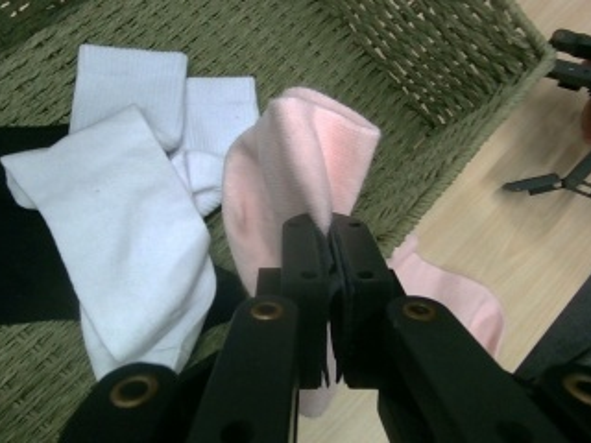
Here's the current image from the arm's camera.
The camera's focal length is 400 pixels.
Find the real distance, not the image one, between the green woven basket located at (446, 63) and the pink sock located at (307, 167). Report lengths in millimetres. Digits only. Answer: 215
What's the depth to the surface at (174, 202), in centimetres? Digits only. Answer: 24.3
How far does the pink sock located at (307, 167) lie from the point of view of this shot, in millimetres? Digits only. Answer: 111
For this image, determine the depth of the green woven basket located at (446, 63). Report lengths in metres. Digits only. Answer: 0.277
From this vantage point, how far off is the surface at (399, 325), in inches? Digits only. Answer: 2.7
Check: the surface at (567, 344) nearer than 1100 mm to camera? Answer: yes
